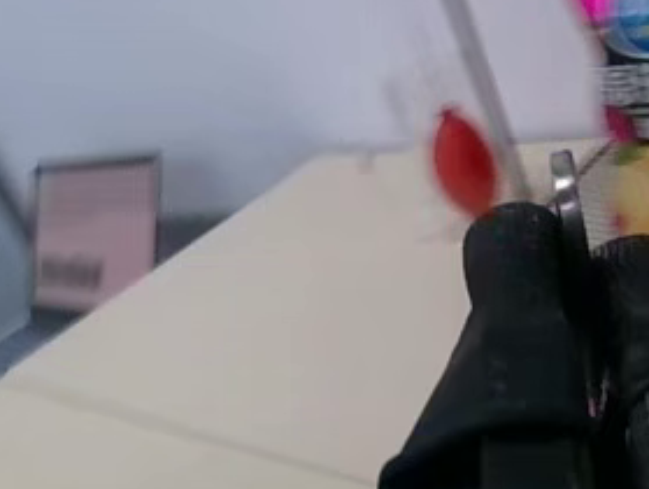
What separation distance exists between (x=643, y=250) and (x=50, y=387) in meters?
0.72

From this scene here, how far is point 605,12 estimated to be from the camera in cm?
45.1

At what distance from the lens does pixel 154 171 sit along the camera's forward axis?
118.7cm

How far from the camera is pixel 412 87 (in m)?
0.66

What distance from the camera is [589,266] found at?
0.289 ft

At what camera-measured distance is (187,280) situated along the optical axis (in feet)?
2.79

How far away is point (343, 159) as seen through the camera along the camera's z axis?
993mm

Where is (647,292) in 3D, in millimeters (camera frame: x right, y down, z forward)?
(30, 4, 81)

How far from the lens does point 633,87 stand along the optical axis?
445 millimetres

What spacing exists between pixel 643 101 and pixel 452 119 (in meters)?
0.22

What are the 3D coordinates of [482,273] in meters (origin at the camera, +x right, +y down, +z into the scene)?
(0.015, 0.003, 0.085)

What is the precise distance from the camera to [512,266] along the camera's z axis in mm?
84

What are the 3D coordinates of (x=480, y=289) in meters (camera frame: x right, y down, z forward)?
(0.014, 0.004, 0.083)

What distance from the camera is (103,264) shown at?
1.28m
